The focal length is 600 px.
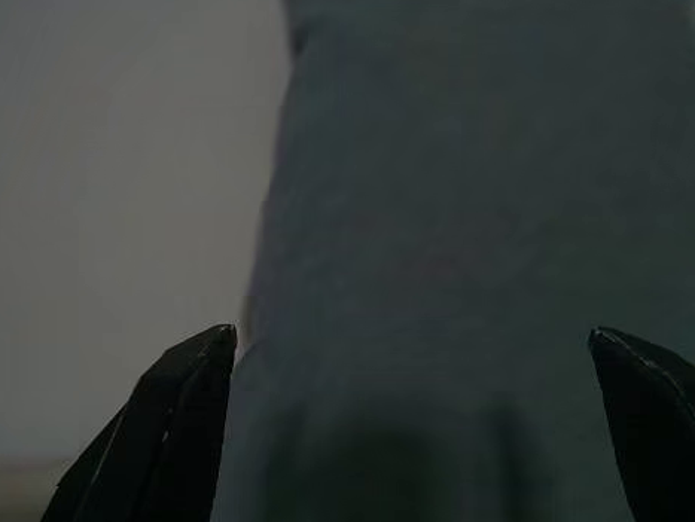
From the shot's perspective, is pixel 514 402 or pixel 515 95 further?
pixel 515 95

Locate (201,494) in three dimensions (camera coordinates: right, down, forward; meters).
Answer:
(-0.021, 0.034, 0.089)

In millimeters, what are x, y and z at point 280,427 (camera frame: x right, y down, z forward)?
(-26, 64, 233)

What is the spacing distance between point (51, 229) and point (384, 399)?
274 millimetres

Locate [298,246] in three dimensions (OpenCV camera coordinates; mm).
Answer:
(-22, -7, 278)

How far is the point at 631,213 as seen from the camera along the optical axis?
0.868 ft

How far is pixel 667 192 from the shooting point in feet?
0.885

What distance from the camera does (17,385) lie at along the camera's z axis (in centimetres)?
34.8

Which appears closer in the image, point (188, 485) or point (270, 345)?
point (188, 485)

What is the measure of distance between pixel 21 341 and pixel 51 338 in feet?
0.061

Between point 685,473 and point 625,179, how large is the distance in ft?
0.731

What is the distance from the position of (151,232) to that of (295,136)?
0.125 m

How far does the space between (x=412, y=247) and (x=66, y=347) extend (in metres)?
0.216

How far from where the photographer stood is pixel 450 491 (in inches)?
8.35

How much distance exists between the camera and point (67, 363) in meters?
0.348

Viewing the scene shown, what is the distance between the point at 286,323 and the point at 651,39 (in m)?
0.253

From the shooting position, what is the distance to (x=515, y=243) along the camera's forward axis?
26.1 centimetres

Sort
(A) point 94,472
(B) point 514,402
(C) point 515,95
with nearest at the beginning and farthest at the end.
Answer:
(A) point 94,472 < (B) point 514,402 < (C) point 515,95

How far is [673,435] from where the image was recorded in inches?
3.26

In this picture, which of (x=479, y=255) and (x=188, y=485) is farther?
(x=479, y=255)

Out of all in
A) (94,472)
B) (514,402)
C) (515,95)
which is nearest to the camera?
(94,472)

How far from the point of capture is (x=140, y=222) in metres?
0.390

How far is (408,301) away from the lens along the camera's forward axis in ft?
0.830
